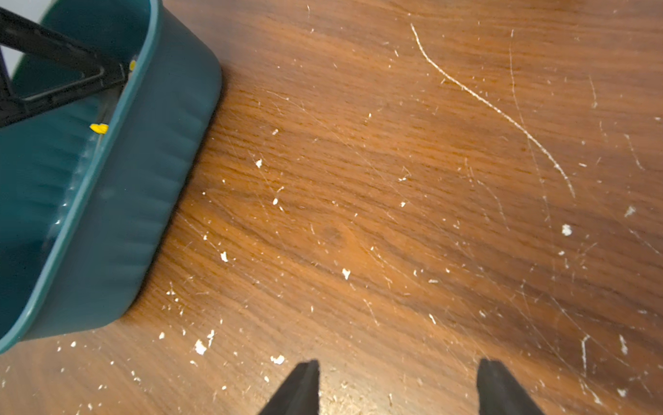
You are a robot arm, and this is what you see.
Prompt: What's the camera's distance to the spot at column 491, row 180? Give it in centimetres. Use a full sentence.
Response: The spot at column 491, row 180 is at a depth of 17 cm.

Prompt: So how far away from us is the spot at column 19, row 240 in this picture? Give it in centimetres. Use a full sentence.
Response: The spot at column 19, row 240 has a depth from the camera of 33 cm.

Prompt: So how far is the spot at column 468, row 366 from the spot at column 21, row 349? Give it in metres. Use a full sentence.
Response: The 3D distance between the spot at column 468, row 366 and the spot at column 21, row 349 comes to 0.40 m.

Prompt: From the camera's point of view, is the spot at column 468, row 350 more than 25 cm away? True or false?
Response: false

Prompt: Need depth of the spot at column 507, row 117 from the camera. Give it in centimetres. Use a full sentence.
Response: The range from the camera to the spot at column 507, row 117 is 17 cm.

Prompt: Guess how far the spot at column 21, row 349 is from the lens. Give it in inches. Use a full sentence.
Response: From where the picture was taken, the spot at column 21, row 349 is about 14 in away.

